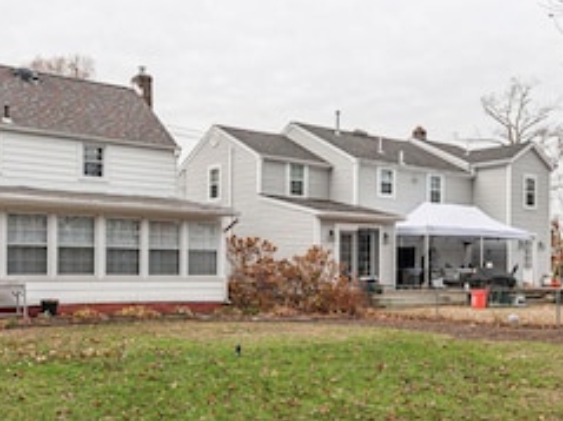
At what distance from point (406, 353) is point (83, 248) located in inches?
417

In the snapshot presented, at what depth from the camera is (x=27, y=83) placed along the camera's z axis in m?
21.7

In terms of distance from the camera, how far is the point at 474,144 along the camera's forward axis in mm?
41652

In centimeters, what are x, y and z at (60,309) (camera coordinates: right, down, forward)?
(-528, 239, 1704)

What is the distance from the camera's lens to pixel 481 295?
20.1m

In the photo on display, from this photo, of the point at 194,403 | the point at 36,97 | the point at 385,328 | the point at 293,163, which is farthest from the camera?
the point at 293,163

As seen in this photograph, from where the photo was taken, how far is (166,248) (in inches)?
743

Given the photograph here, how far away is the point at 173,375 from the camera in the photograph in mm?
8013

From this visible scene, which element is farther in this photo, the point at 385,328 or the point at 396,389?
the point at 385,328

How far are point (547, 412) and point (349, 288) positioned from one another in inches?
480

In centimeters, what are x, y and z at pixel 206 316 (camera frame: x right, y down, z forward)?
(-190, 273, 1799)

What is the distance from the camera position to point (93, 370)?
8383mm

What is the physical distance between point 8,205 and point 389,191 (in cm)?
1587

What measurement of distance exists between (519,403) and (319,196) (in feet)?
68.2

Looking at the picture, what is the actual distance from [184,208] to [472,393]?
501 inches

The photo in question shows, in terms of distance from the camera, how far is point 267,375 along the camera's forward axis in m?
8.06

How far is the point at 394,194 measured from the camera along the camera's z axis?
2822 centimetres

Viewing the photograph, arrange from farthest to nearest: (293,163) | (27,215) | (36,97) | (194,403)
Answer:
(293,163)
(36,97)
(27,215)
(194,403)

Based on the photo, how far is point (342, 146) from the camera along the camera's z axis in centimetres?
2779

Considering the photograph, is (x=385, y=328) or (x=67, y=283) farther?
(x=67, y=283)

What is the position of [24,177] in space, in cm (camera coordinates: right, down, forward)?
(-707, -88, 1985)

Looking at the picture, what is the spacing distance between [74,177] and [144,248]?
3.72 meters

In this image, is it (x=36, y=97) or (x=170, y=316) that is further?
(x=36, y=97)
